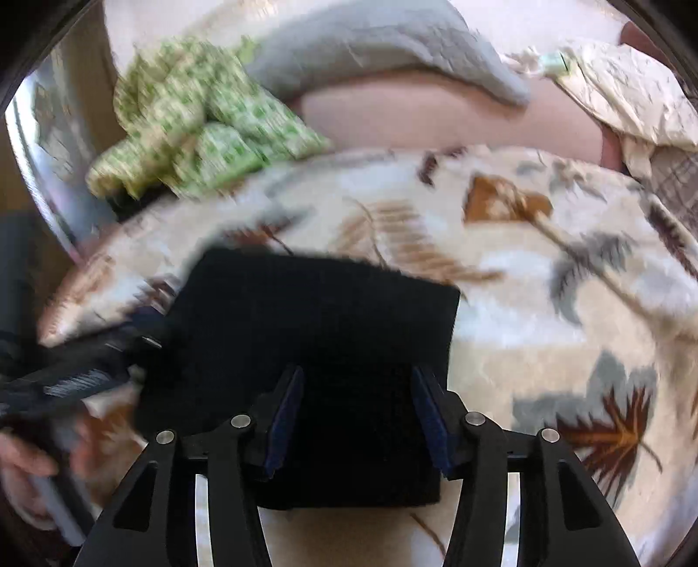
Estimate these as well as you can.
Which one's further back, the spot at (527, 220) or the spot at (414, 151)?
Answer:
spot at (414, 151)
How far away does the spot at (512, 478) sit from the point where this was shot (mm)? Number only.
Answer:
106
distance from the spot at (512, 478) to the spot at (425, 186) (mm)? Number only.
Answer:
315
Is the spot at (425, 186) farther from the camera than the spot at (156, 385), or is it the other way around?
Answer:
spot at (425, 186)
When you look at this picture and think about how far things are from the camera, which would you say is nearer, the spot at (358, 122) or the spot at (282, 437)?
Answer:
spot at (282, 437)
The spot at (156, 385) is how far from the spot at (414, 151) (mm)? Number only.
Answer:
469
